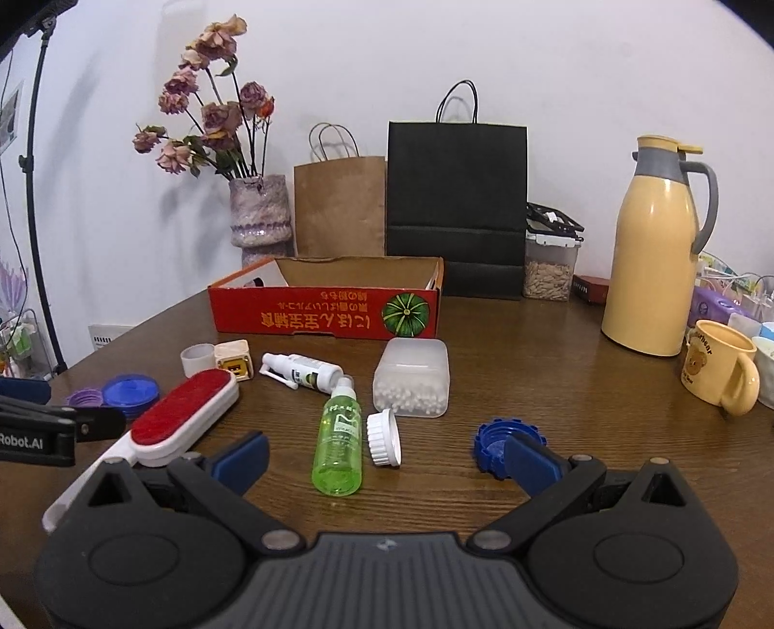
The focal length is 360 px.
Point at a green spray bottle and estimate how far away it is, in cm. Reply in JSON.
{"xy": [337, 470], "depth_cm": 21.6}
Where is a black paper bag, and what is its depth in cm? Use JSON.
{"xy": [455, 180], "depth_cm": 57.4}
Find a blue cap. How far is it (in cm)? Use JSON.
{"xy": [133, 394], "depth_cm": 29.4}
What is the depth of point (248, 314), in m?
0.472
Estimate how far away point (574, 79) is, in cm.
52.0
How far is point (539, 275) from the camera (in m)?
0.618
